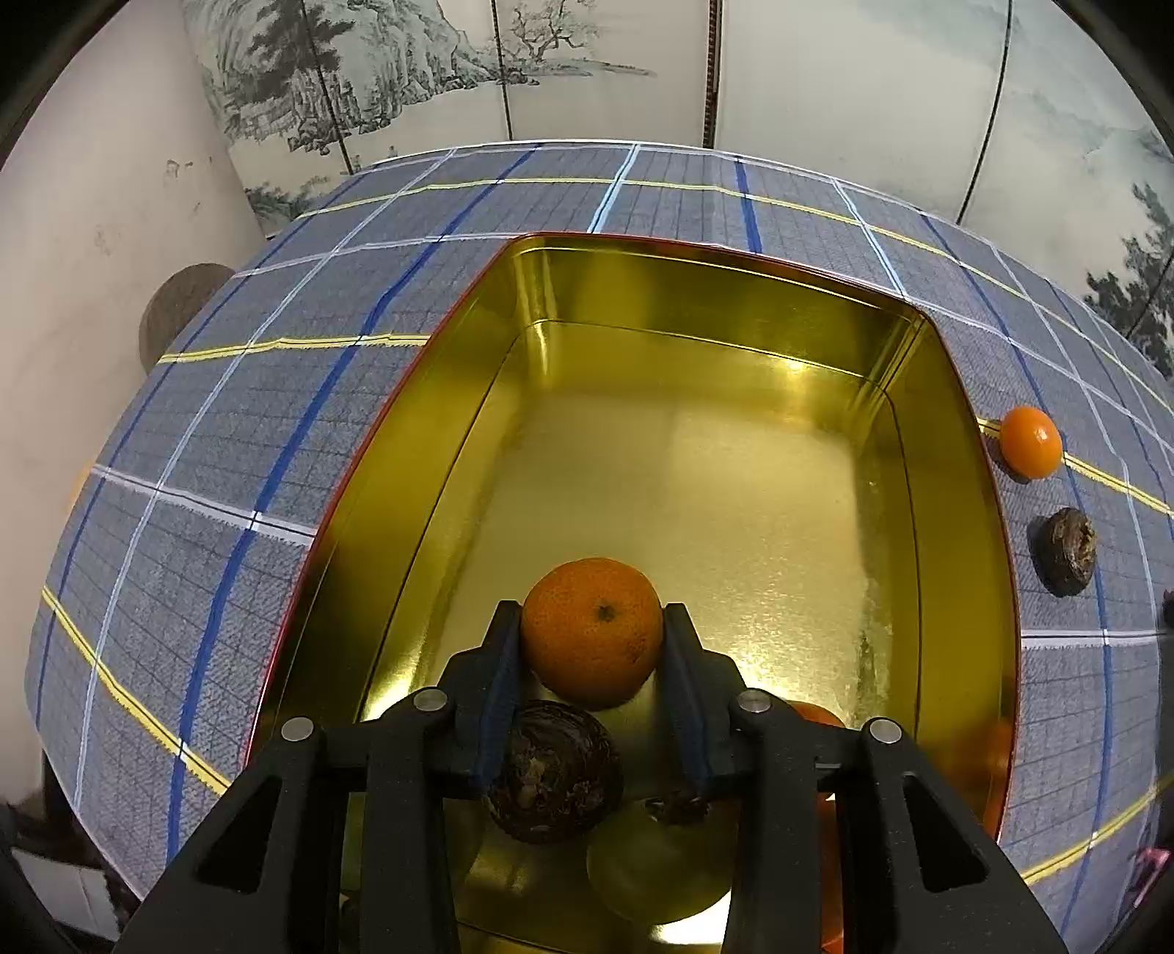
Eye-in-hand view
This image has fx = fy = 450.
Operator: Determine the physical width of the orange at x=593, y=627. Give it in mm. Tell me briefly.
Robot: Best guess: 35 mm.
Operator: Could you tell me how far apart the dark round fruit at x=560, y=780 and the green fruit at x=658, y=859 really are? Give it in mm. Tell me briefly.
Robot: Roughly 29 mm in a straight line.
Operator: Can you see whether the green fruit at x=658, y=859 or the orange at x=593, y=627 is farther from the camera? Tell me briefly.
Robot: I'd go with the orange.
